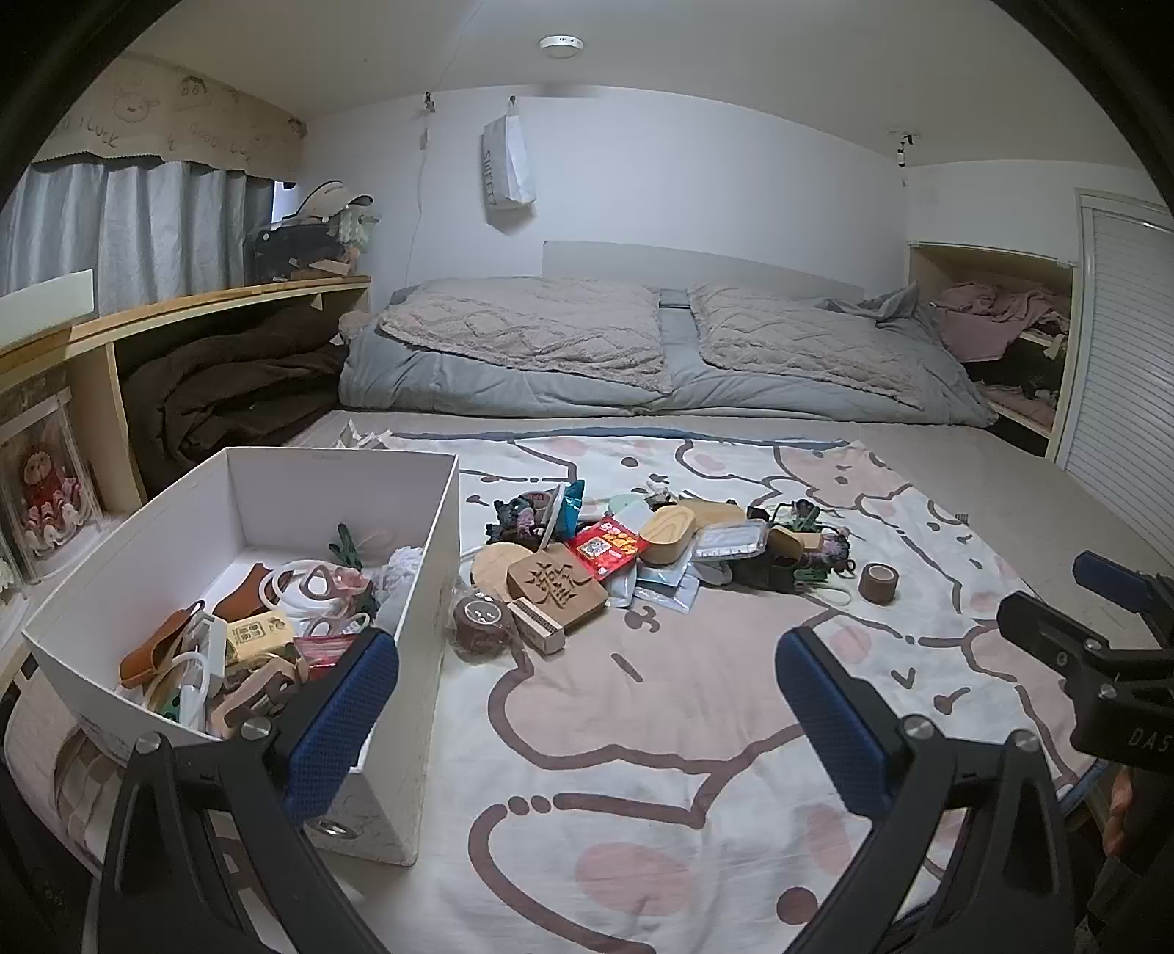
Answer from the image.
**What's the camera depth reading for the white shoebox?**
38.0 centimeters

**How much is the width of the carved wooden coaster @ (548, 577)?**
7.5 centimeters

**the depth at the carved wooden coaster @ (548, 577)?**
39.1 centimeters

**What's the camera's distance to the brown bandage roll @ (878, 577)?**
38.4 centimeters

